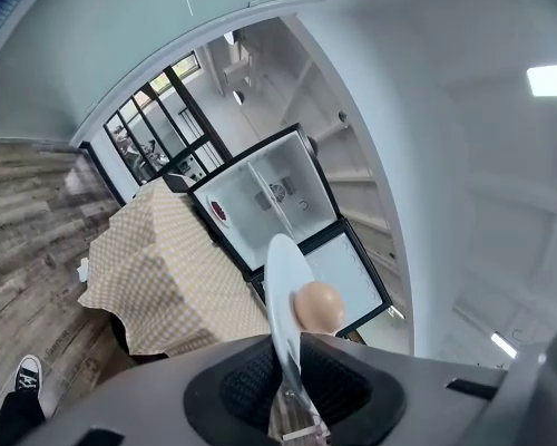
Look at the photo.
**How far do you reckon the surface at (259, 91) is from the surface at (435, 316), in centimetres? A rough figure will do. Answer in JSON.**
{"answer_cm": 735}

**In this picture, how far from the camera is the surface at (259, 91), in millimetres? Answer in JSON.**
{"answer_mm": 4647}

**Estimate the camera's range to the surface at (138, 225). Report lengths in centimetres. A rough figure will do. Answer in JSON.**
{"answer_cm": 37}

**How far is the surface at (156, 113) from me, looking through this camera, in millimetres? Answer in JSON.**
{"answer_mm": 2749}

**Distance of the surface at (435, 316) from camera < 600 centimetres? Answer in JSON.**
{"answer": true}

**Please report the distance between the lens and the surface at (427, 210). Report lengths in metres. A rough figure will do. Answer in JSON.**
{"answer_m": 1.68}

